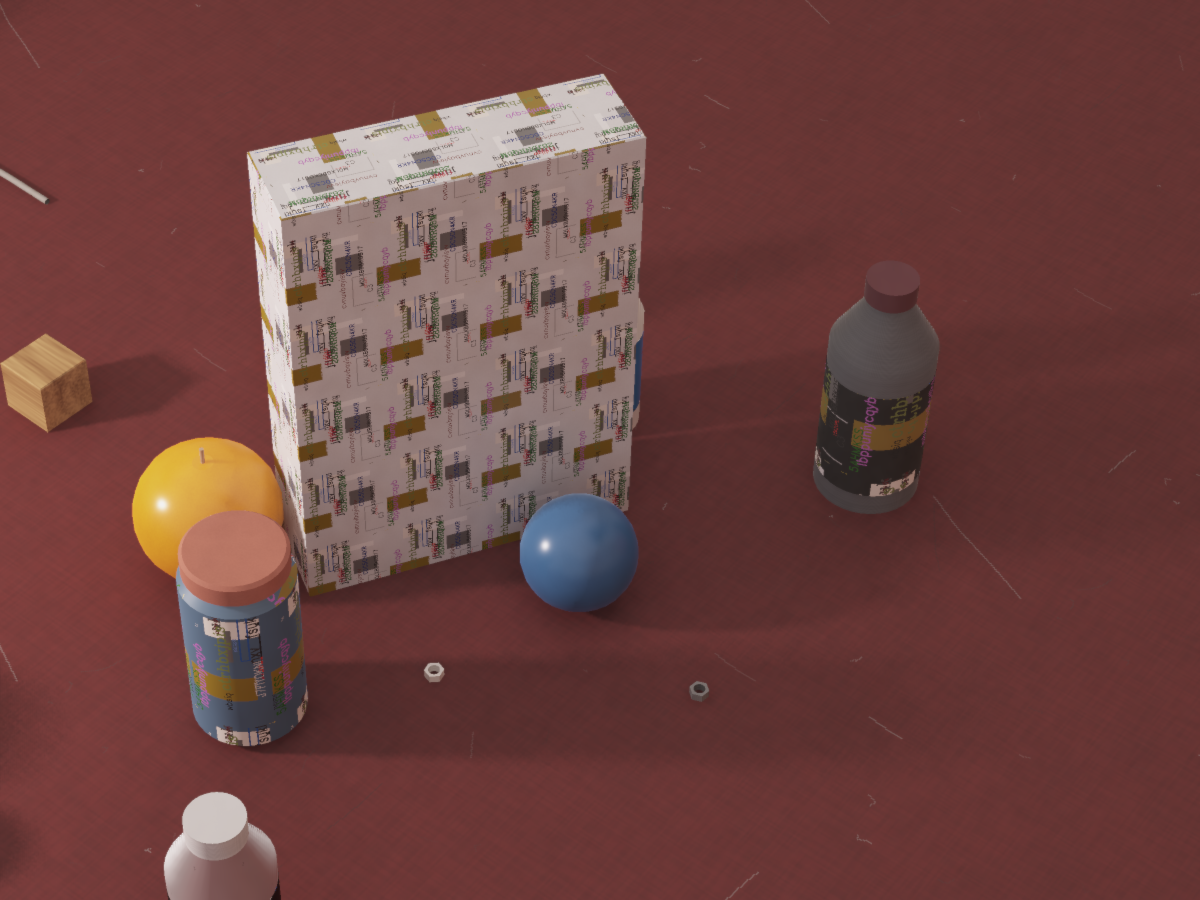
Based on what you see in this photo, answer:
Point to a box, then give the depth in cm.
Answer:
(449,324), 136.0 cm

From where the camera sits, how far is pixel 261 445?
1549 mm

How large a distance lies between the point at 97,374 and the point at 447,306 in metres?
0.332

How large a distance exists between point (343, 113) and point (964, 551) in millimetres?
561

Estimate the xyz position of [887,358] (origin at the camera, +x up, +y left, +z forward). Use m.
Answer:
(0.051, -0.161, 1.442)

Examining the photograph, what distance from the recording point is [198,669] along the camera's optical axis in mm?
1347

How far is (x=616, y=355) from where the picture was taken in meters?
1.425

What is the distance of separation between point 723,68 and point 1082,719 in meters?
0.617

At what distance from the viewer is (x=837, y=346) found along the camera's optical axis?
57.40 inches

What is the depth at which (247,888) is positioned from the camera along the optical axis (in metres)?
1.215

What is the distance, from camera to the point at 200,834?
1.199 metres

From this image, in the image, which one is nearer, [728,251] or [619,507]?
[619,507]

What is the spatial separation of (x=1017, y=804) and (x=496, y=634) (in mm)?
302

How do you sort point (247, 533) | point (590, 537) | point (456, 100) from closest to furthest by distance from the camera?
1. point (247, 533)
2. point (590, 537)
3. point (456, 100)

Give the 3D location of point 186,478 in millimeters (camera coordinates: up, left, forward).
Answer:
(-16, 228, 1421)

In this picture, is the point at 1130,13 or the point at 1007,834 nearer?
the point at 1007,834

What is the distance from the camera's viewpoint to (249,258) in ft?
5.483

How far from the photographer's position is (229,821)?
3.952 feet

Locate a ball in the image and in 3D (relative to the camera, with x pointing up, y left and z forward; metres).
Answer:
[579,552], at (-0.056, 0.011, 1.414)
